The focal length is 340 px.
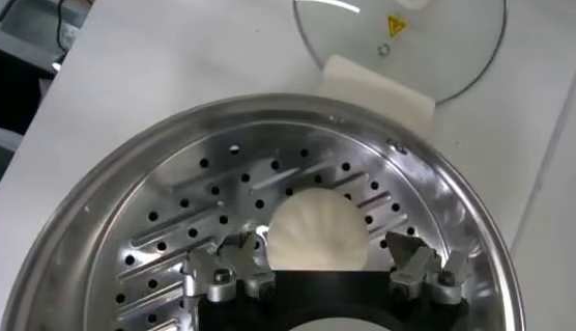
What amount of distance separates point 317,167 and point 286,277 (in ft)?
0.400

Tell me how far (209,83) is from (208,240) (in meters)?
0.221

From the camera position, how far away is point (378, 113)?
195 mm

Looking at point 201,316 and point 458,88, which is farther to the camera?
point 458,88

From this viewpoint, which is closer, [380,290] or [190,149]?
[380,290]

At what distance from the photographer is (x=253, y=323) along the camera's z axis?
13.8 centimetres

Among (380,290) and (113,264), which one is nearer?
(380,290)

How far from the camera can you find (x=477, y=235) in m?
0.200

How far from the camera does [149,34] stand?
41.2 cm

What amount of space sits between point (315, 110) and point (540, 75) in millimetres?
413

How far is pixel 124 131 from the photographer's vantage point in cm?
40.7

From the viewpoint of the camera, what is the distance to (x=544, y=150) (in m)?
0.431

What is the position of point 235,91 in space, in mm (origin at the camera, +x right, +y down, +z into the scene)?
(-63, -90, 416)

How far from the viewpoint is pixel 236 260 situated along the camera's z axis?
172mm

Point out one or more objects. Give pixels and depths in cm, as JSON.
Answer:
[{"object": "perforated tray", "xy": [179, 215], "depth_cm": 26.1}]

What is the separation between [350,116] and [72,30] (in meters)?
1.042

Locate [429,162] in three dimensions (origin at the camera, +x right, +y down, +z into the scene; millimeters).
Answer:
(86, -2, 201)

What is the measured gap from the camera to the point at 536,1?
1.434ft
